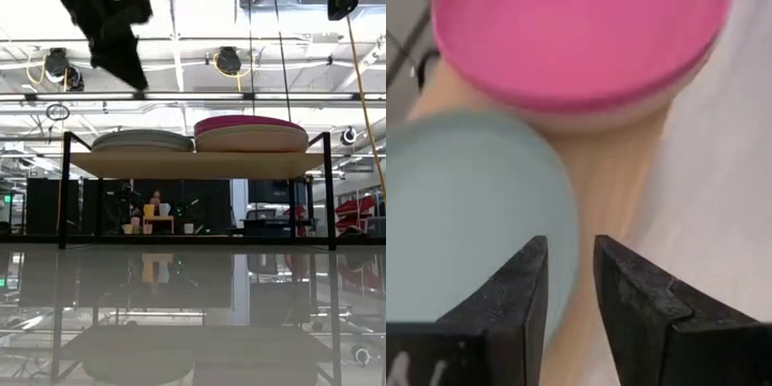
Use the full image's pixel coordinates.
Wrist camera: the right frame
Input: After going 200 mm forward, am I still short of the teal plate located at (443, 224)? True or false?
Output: False.
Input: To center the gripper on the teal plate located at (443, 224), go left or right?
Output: Left.
